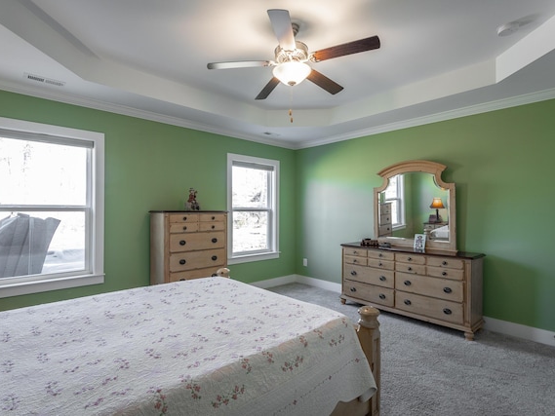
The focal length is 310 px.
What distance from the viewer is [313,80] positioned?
2.52 m

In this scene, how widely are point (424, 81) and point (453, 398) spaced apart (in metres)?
2.94

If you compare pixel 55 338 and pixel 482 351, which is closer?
pixel 55 338

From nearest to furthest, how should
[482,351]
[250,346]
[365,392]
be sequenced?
[250,346] → [365,392] → [482,351]

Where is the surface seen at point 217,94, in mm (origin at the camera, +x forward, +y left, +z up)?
(3641, 725, 1360)

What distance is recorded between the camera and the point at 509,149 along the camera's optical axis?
330 centimetres

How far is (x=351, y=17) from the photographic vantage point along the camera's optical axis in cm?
221

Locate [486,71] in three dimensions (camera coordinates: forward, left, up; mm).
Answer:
(2915, -1939, 1272)

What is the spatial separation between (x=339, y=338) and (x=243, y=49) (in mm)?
2373

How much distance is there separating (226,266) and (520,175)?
11.5ft

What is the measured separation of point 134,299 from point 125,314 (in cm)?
29

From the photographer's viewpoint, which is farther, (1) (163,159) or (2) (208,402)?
(1) (163,159)

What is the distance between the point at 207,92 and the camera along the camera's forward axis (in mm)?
3578

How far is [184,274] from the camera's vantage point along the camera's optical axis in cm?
345

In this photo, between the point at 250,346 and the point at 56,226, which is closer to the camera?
the point at 250,346

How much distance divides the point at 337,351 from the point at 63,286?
9.55ft

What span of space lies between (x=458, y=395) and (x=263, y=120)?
353cm

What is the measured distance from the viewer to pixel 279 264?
5218 mm

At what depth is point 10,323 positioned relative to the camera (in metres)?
1.58

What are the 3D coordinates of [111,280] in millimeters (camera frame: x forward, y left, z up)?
(3385, 1858, -807)

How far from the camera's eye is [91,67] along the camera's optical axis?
8.90 ft

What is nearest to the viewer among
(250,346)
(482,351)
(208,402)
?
(208,402)

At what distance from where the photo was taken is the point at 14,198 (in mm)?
2849
